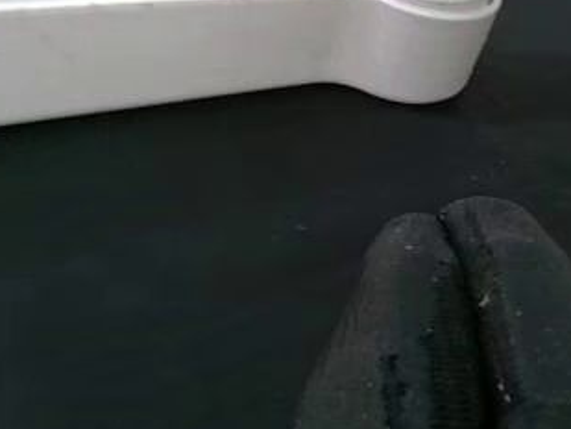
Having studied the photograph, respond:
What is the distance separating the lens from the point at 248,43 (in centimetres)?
24.5

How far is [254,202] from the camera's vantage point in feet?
0.735

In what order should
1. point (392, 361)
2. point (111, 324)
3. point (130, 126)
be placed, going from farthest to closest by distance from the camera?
point (130, 126) > point (111, 324) > point (392, 361)

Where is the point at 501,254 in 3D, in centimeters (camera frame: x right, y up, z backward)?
(2.2, -0.4, -7.6)

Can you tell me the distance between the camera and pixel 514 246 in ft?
0.252

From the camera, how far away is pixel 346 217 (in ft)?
0.737

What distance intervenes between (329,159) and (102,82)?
7.1cm

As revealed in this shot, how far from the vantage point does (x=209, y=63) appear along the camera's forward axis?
0.244 metres

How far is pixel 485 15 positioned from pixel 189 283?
135 mm

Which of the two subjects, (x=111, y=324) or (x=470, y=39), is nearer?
(x=111, y=324)

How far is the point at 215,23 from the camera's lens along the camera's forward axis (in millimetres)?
236

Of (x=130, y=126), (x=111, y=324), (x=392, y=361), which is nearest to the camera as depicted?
(x=392, y=361)

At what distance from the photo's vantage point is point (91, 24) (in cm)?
22.1

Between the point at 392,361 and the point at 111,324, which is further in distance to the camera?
the point at 111,324

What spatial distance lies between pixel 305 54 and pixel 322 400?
0.201 meters

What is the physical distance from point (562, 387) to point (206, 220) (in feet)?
0.532

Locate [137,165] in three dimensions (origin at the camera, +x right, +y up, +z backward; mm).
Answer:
(-42, 14, -228)

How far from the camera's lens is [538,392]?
0.061m

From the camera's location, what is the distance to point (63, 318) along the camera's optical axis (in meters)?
0.190

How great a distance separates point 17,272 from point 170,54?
79 mm

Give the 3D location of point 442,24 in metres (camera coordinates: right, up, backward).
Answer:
(0.052, 0.063, -0.248)

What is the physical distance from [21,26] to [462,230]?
16.5 cm

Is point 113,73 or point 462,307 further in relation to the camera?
point 113,73
